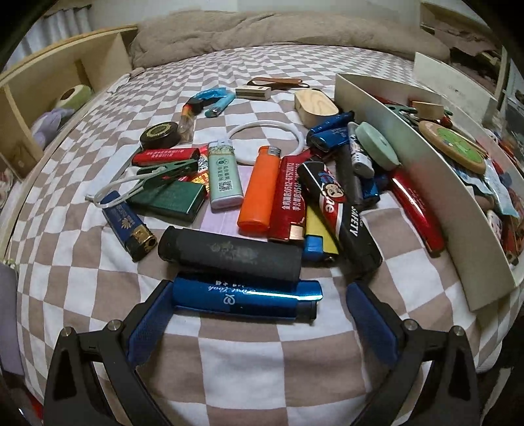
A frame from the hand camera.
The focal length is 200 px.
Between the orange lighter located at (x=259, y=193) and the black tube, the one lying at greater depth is the orange lighter.
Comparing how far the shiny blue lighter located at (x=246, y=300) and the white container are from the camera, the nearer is the shiny blue lighter.
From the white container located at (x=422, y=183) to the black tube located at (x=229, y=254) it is 160mm.
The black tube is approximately 20mm in width.
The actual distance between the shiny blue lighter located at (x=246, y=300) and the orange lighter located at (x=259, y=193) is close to 66mm.
